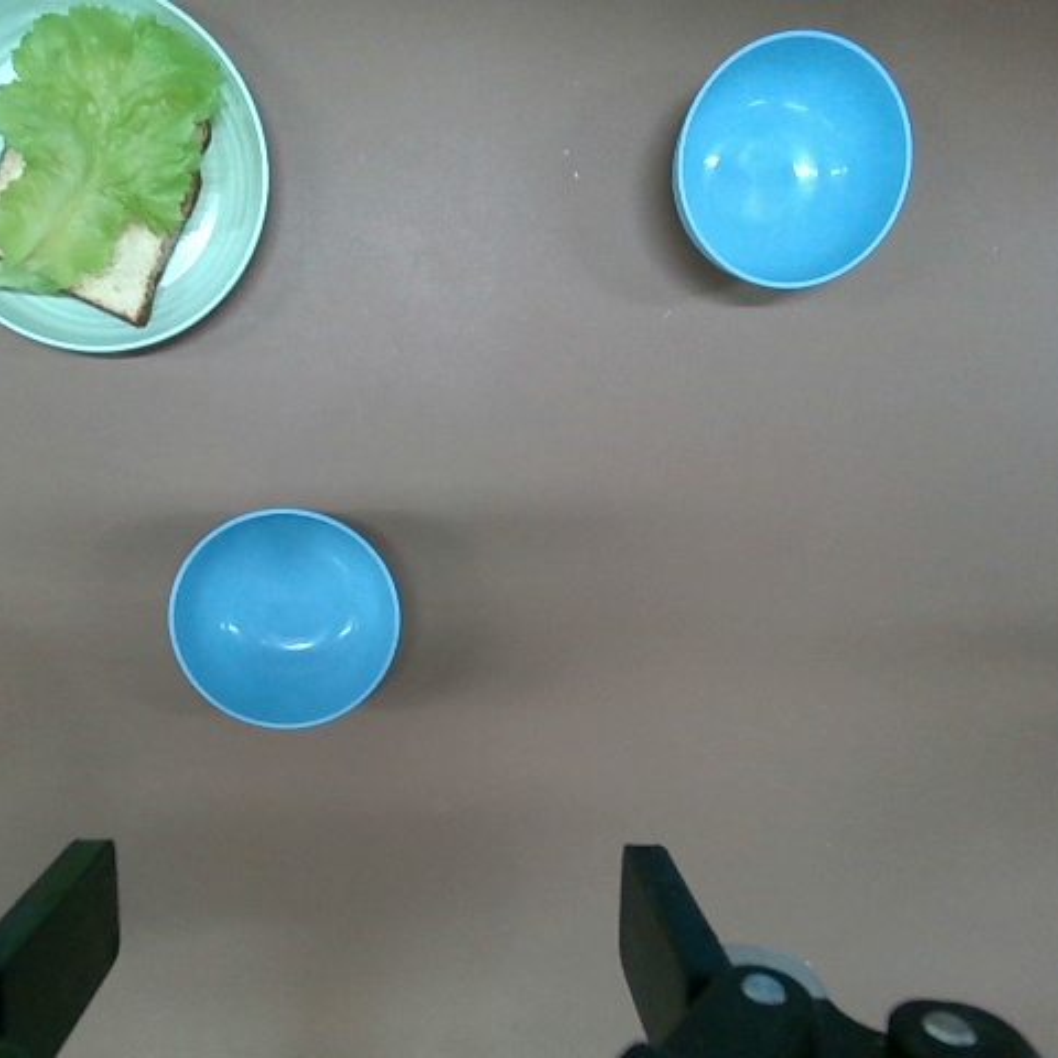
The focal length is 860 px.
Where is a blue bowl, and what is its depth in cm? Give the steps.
Pixel: (790, 177)
Edges: (693, 108), (898, 211)
Size in the image = sqrt((898 - 693)**2 + (211 - 108)**2) = 229 px
True size ~ 12.9 cm
Depth = focal length * true size / size in the image = 860 * 12.9 / 229 = 48.4 cm
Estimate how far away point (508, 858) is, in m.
0.60
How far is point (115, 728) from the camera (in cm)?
56.4
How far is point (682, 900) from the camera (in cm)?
12.7
